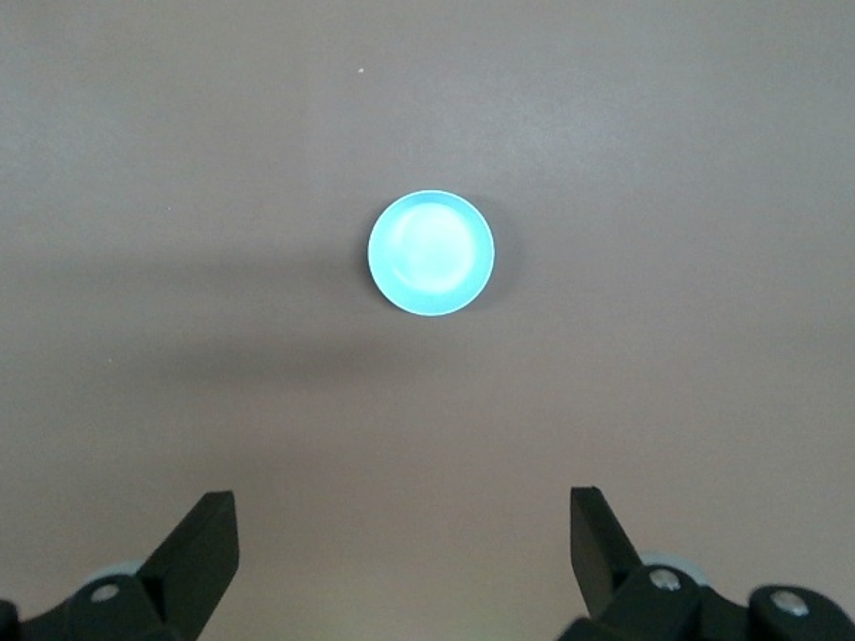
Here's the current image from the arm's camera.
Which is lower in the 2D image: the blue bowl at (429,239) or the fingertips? The fingertips.
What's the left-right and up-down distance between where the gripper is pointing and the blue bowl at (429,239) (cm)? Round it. Right: 0 centimeters / up: 6 centimeters.
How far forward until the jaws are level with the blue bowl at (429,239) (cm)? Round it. Around 42 centimeters.
